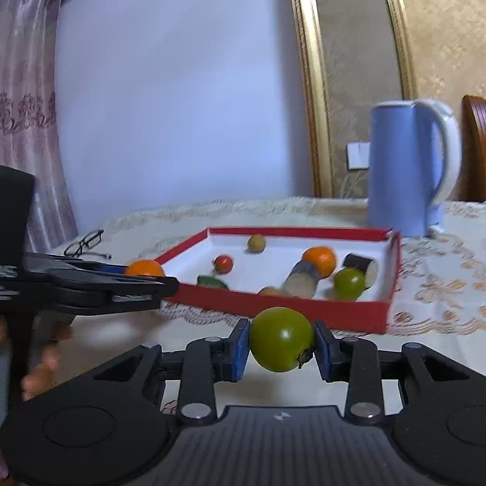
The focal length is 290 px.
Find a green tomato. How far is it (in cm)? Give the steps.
Pixel: (281, 333)
Edges: (281, 306), (281, 372)
Span in the image = 372 - 306 = 66 px
Actual span ≈ 3.0 cm
Distance = focal length · actual span / span in the image = 290 · 3.0 / 66 = 13.2 cm
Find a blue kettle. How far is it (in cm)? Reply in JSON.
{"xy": [411, 178], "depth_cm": 42.5}
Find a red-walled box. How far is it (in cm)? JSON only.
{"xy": [253, 272], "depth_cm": 39.4}
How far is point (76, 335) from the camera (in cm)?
27.5
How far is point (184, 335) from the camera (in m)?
0.276
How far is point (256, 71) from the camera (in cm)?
94.2
